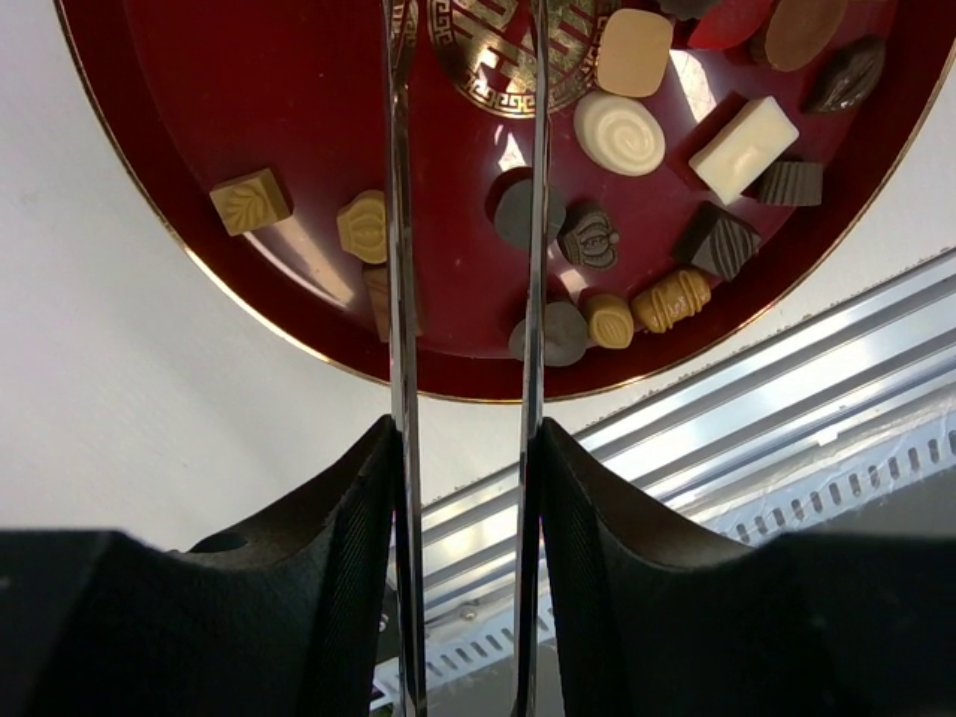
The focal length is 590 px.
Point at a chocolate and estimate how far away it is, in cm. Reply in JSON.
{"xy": [847, 81], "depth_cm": 21.8}
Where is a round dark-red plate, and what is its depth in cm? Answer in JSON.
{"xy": [214, 90], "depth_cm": 21.5}
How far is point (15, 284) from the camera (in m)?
0.245
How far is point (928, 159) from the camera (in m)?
0.247
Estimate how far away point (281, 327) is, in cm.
23.5
